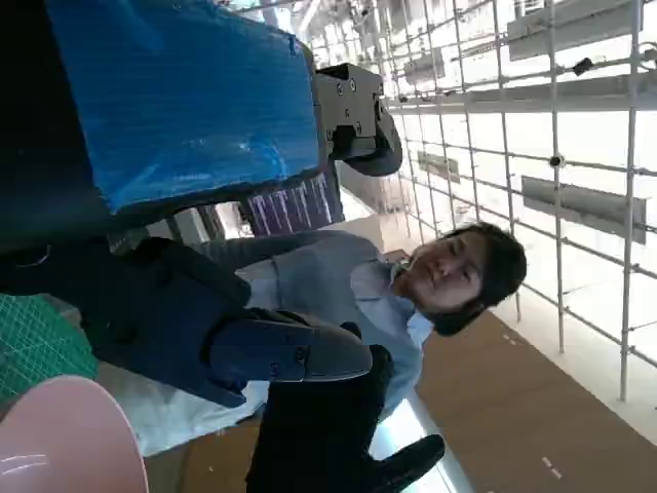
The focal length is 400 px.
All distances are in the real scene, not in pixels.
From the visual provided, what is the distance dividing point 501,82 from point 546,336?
198.1 centimetres

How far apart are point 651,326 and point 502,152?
1626 mm

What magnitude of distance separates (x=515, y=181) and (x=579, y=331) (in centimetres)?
126.7

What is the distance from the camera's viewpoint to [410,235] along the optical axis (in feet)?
16.692

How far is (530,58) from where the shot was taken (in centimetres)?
269.5

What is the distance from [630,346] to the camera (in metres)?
2.645

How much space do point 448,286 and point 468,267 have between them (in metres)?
0.050

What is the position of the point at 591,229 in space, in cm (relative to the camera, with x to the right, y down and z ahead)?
(179.5, -13.3, 270.8)

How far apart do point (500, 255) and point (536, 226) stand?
2849mm

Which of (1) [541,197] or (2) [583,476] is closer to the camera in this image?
(2) [583,476]

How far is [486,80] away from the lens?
320.2 cm

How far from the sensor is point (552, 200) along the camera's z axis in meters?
2.953

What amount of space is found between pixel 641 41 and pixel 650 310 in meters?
1.560

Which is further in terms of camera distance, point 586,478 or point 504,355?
point 504,355

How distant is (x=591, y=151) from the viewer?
2.501 m

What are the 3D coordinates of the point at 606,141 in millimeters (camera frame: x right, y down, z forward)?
(1663, -643, 2375)

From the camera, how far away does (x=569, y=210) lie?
282.2cm

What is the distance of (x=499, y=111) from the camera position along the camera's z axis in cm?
317.9

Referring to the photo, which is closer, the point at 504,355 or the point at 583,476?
the point at 583,476

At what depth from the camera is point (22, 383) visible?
36.9cm

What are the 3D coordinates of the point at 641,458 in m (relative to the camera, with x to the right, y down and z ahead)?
(1.676, 1.118, 2.135)
